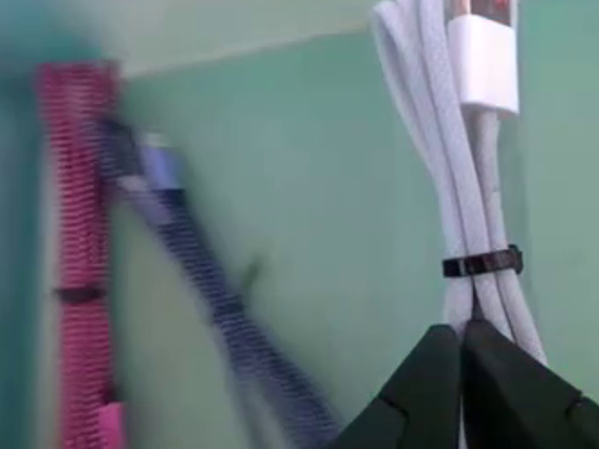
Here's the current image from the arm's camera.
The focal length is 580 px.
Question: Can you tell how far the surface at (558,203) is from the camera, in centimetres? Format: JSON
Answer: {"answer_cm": 17.3}

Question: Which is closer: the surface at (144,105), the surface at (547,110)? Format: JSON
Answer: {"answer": "surface at (547,110)"}

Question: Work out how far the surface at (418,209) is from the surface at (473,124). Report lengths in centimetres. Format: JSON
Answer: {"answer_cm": 7.7}

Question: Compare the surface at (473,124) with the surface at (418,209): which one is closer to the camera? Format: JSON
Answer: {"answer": "surface at (473,124)"}

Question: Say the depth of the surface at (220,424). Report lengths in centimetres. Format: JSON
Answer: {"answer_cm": 19.7}

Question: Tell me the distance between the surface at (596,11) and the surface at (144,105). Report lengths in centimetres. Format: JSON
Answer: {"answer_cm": 16.4}

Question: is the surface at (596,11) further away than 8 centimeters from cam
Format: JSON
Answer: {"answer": true}

